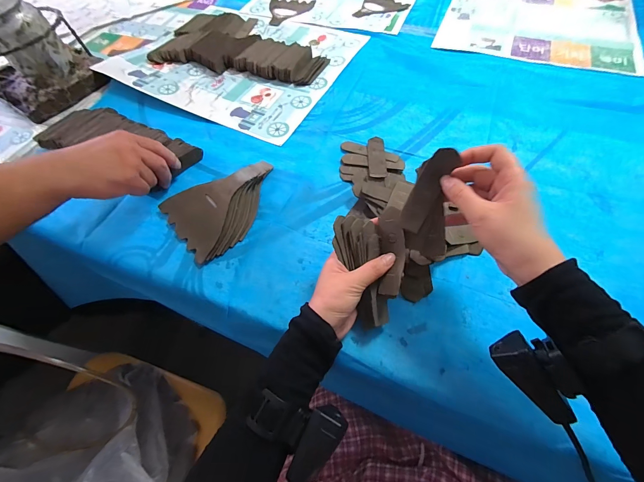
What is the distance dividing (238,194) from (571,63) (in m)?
0.67

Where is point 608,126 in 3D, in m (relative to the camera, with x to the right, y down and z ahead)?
(0.452, -0.182, 0.464)

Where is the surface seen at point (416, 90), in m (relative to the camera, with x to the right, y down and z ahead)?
(0.176, -0.281, 0.548)

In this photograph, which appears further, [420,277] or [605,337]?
[420,277]

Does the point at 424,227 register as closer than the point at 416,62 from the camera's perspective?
Yes

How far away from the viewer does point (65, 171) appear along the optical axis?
0.35 metres

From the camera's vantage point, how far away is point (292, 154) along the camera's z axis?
48.8 centimetres

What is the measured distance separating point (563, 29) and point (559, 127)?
333 mm

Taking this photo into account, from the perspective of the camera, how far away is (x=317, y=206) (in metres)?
0.44

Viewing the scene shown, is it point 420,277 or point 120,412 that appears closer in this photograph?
point 420,277

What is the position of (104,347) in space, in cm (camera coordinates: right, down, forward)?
(-81.9, 40.1, 110.8)

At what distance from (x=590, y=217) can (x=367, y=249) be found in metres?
0.32

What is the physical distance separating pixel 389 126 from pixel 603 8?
611 mm

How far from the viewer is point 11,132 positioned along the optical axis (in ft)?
1.76

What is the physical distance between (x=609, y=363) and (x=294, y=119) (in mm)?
516

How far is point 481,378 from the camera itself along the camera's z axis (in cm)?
30.5

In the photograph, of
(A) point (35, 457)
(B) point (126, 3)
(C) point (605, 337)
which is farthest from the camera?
(B) point (126, 3)

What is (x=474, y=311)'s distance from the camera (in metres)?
0.34

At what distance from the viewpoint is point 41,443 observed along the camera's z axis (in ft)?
1.82

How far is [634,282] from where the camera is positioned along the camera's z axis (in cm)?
34.2

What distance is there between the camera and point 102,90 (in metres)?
0.60

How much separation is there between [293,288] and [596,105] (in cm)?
57.8

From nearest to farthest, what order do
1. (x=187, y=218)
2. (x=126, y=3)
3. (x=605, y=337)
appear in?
(x=605, y=337) < (x=187, y=218) < (x=126, y=3)
